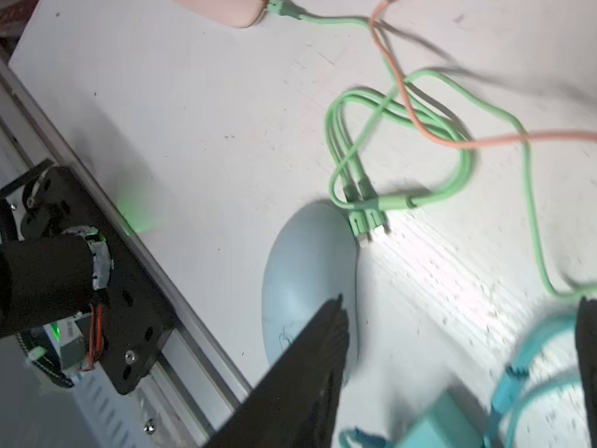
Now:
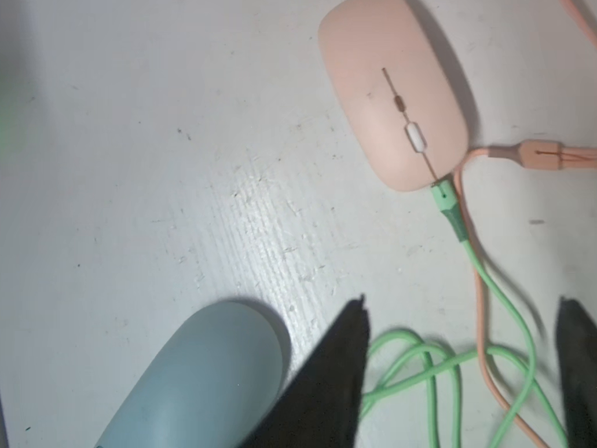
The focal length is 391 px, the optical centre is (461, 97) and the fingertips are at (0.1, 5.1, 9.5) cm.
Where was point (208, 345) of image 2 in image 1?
[293, 229]
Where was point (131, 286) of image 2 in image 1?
[251, 241]
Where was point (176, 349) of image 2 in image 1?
[277, 243]
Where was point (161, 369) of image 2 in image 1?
[273, 256]
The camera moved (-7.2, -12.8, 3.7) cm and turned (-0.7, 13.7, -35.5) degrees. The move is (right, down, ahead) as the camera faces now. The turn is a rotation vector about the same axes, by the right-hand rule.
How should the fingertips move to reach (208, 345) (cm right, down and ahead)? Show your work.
In image 1: (293, 229)
Lens distortion: small
Corrected for the turn = (293, 229) rotated by (0.7, -13.7, 35.5) degrees = (118, 72)
Shift in y = 72 - 345 = -273 px
Pixels from centre = 72 - 97 = -25 px
Depth = (focal length × move down - pixels from centre × move ahead) / shift = (391 × (-12.8) - (-25) × 3.7) / (-273) = (-5004.8 - (-92.5)) / (-273) = -4912.3 / (-273) = 18.0 cm
Right of the camera ≈ -11.7 cm
Down from the camera ≈ 10.7 cm
Offset = (right, down, depth) - fingertips = (-11.7, 10.7, 18.0) - (0.1, 5.1, 9.5) = (-11.8, 5.6, 8.5) cm
Between the fingers? no
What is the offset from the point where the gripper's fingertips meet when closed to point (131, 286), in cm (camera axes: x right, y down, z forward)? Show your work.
In image 1: (251, 241)
Lens distortion: small
Corrected for the turn = (251, 241) rotated by (0.7, -13.7, 35.5) degrees = (59, 54)
Shift in y = 54 - 286 = -232 px
Pixels from centre = 54 - 97 = -43 px
Depth = (focal length × move down - pixels from centre × move ahead) / shift = (391 × (-12.8) - (-43) × 3.7) / (-232) = (-5004.8 - (-159.1)) / (-232) = -4845.7 / (-232) = 20.9 cm
Right of the camera ≈ -17.7 cm
Down from the camera ≈ 9.5 cm
Offset = (right, down, depth) - fingertips = (-17.7, 9.5, 20.9) - (0.1, 5.1, 9.5) = (-17.8, 4.4, 11.4) cm
Between the fingers? no
